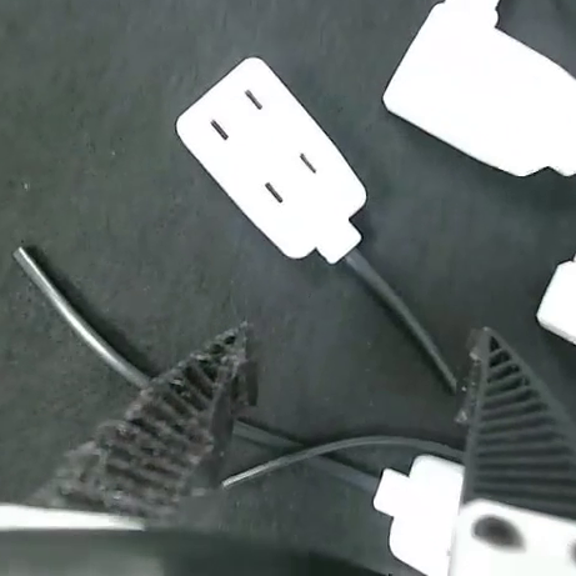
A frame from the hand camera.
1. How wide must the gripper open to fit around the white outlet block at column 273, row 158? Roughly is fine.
It measures about 3cm.
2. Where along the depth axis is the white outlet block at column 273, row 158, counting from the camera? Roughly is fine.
Estimated at 15cm.
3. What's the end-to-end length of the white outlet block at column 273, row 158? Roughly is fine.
Around 6cm, longest side.
